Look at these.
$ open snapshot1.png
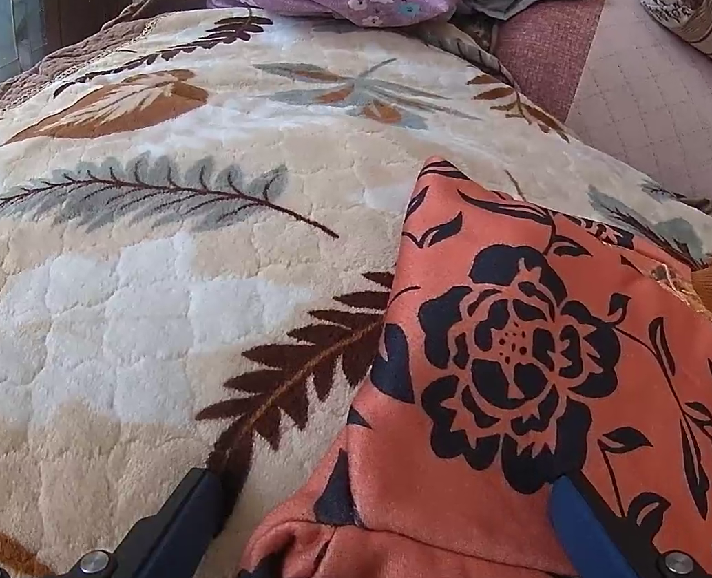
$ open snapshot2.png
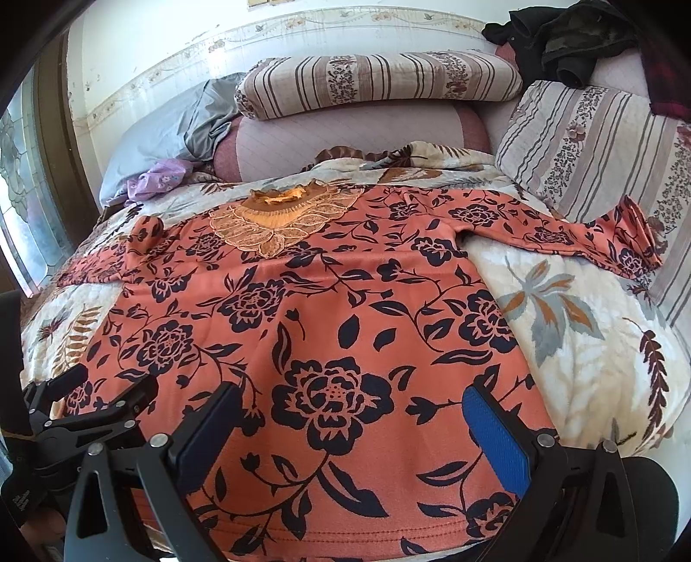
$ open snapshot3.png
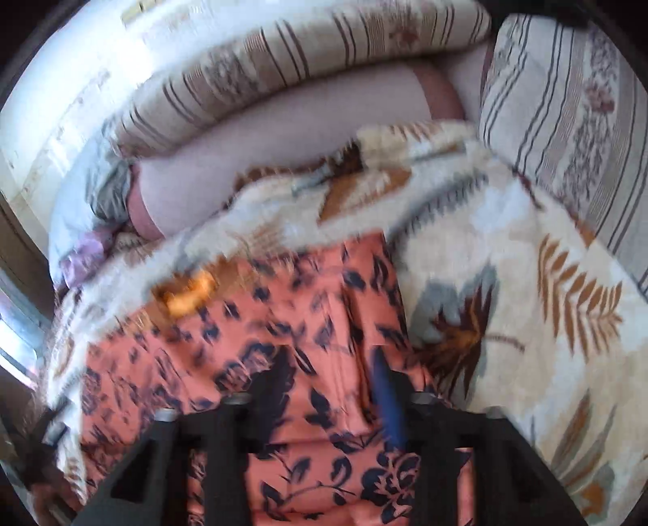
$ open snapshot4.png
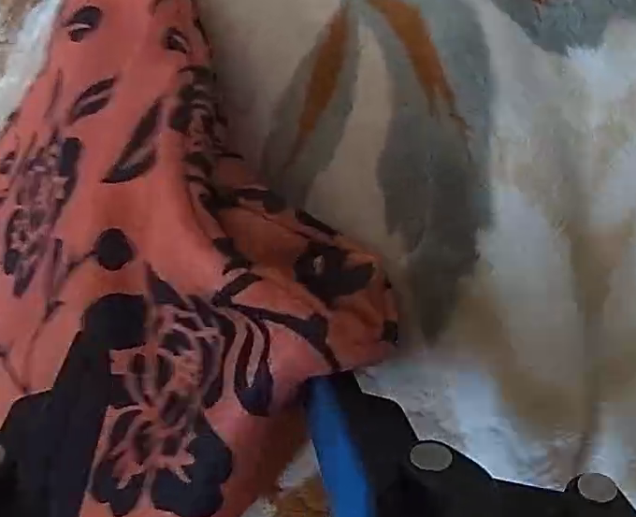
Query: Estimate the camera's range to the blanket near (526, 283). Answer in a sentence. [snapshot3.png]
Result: Relative to the camera, the blanket near (526, 283) sits at a depth of 171 mm.
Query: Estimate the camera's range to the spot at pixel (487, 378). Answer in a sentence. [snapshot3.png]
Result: The depth of the spot at pixel (487, 378) is 148 mm.
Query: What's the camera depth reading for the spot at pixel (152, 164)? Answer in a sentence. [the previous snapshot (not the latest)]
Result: The depth of the spot at pixel (152, 164) is 376 mm.
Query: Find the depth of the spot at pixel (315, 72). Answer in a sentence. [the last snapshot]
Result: By my estimate, the spot at pixel (315, 72) is 156 mm from the camera.
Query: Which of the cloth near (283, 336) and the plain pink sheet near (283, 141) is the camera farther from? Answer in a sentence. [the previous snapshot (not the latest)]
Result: Of the cloth near (283, 336) and the plain pink sheet near (283, 141), the more distant from the viewpoint is the plain pink sheet.
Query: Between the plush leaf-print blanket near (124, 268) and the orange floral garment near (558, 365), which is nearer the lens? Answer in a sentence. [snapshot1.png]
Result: Comparing the orange floral garment near (558, 365) with the plush leaf-print blanket near (124, 268), the nearer to the camera is the orange floral garment.
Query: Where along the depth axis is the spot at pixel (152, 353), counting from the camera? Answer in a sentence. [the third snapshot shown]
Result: The spot at pixel (152, 353) is at a depth of 230 mm.
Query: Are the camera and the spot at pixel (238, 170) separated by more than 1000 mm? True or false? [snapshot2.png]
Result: False
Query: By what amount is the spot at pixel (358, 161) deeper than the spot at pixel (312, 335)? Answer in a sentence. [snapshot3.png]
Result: Subtracting the depth of the spot at pixel (312, 335) from that of the spot at pixel (358, 161) gives 156 mm.
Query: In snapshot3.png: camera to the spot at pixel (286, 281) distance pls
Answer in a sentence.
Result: The spot at pixel (286, 281) lies at roughly 244 mm from the camera.
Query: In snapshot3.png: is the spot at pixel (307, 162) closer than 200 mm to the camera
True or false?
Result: False
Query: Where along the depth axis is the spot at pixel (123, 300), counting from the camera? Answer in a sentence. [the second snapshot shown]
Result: In camera coordinates, the spot at pixel (123, 300) has a depth of 269 mm.
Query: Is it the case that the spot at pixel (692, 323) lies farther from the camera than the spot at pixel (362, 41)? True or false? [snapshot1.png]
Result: False
